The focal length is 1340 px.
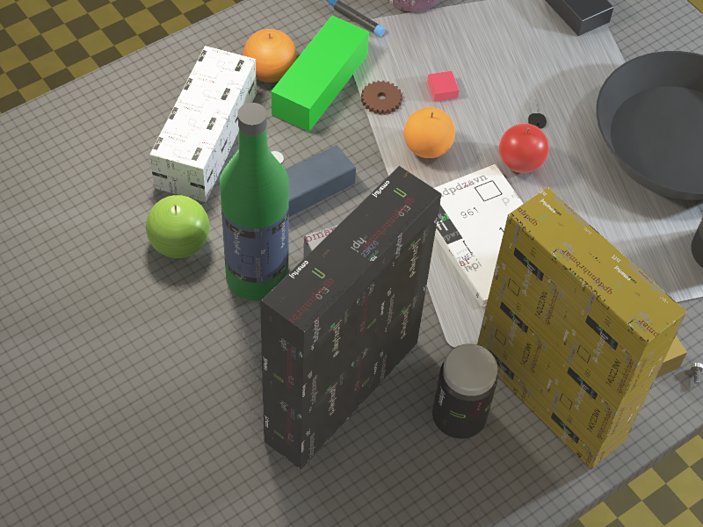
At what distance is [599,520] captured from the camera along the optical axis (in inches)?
89.28

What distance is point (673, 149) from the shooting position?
5.750 feet

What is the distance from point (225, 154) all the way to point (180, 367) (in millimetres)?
309

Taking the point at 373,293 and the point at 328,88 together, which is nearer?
the point at 373,293

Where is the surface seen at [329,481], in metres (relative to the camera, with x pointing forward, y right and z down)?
(1.477, -0.025, 0.241)

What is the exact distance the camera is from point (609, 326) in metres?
1.30

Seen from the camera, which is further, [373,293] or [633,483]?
[633,483]

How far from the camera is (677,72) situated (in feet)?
5.92

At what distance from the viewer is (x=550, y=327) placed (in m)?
1.40

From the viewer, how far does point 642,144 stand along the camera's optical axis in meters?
1.75

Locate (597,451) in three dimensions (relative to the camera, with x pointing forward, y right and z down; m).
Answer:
(1.461, 0.268, 0.206)

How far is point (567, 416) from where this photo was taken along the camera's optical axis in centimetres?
147.3

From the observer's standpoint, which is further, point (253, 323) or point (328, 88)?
point (328, 88)

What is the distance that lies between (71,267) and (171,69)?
0.34 meters

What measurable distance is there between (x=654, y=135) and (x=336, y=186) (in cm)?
43.2

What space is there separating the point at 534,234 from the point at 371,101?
507 mm

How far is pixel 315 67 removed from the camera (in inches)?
68.91

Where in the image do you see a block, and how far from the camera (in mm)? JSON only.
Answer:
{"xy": [443, 86], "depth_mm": 1779}
